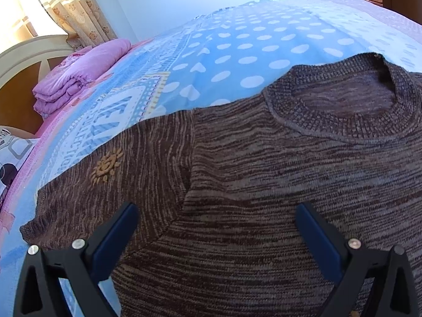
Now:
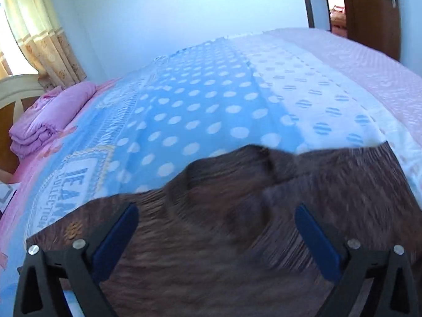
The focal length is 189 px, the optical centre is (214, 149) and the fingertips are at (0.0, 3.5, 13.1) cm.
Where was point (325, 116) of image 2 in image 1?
[405, 54]
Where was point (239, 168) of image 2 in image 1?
[351, 75]
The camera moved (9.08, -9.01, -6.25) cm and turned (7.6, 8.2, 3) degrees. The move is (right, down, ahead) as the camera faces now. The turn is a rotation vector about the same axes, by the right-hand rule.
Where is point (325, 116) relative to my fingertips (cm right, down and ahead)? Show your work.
In image 1: (405, 54)
Lens distortion: too large to triangulate
Estimated depth ≈ 28.1 cm
Right of the camera ≈ 19.0 cm
Down from the camera ≈ -5.7 cm
From the fingertips = (right, down, depth) − fingertips = (19.0, -5.7, 28.1) − (0.0, 3.5, 13.1) = (19.0, -9.2, 15.0) cm
Between the fingers? no
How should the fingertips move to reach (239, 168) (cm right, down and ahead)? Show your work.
In image 1: (351, 75)
Lens distortion: too large to triangulate
Estimated depth ≈ 25.0 cm
Right of the camera = (x − centre x) × depth / focal length = (239 − 214) × 25.0 / 189 = 3.3 cm
Down from the camera = (y − centre y) × depth / focal length = (168 − 149) × 25.0 / 189 = 2.5 cm
From the fingertips = (right, down, depth) − fingertips = (3.3, 2.5, 25.0) − (0.0, 3.5, 13.1) = (3.3, -1.0, 11.9) cm
Between the fingers? no
